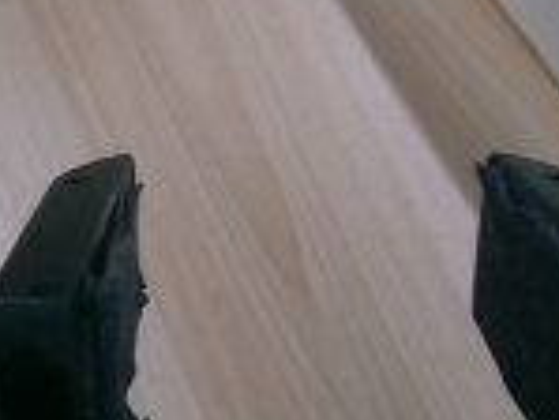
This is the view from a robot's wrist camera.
How far away does pixel x=65, y=76 sit from the point where this was shot in m? Answer in JSON.
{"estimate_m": 0.250}
Find the distance between pixel x=230, y=166 and the camera. Use m. Answer in JSON.
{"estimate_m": 0.240}
Can you tell if pixel x=155, y=354 is more than 0.36 metres away from the camera? Answer in JSON.
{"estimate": false}
Estimate the distance between the camera and pixel x=181, y=121. Use m. Answer in JSON.
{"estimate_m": 0.245}
What is the distance between pixel x=230, y=166 and pixel x=287, y=320, measured point to point in m? Answer in JSON.
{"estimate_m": 0.048}
What distance is pixel x=178, y=166 from the camera at in m? Answer in JSON.
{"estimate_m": 0.239}
the depth at pixel x=508, y=88 in m? Answer in JSON.
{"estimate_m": 0.249}
Tell me the distance between pixel x=508, y=88 and pixel x=178, y=166. Use m. Answer in JSON.
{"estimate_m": 0.102}
